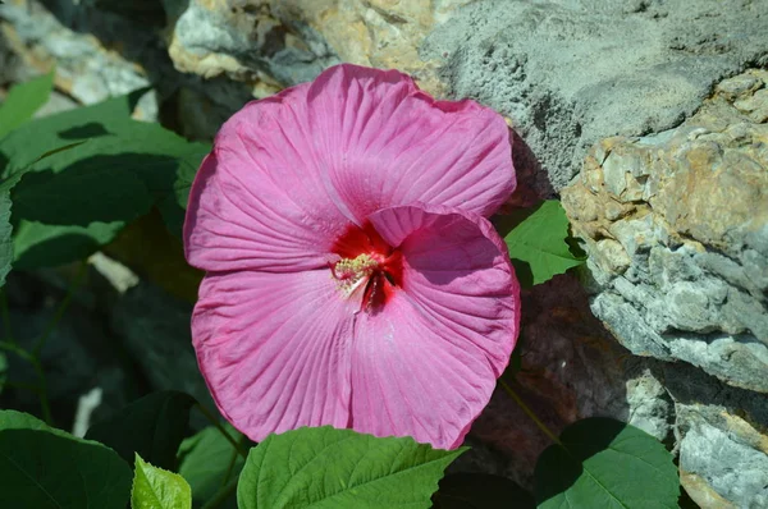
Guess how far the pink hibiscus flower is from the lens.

Roughly 83.1 cm from the viewpoint.

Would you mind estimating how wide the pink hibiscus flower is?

It's about 18.2 cm across.

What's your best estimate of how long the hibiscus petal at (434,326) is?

Estimated 12.4 cm.

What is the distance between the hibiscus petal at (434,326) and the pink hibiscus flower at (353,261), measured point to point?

Close to 6.4 cm.

